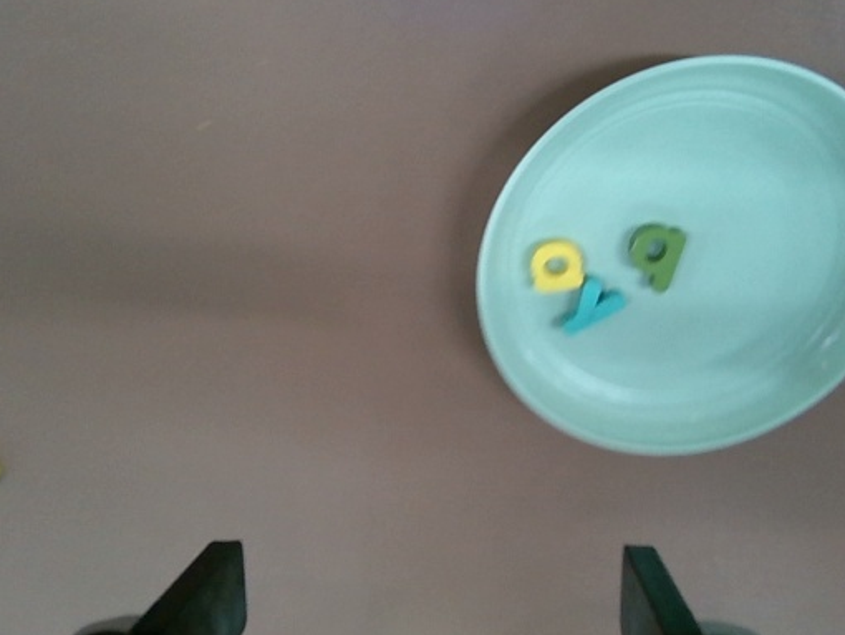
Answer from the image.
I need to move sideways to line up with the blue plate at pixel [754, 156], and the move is 5 inches right.
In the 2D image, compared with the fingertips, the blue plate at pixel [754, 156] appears higher.
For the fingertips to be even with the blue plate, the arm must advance 5 inches.
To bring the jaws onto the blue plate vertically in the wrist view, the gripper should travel 5 inches up.
